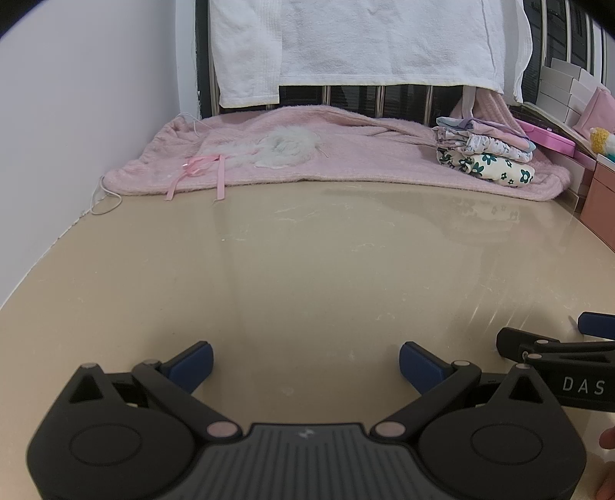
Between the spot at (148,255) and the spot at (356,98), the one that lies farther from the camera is the spot at (356,98).
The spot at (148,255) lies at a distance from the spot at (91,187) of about 10 inches.
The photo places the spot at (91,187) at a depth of 13 inches.
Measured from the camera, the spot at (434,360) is 4 inches away.
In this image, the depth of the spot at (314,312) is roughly 7 inches.
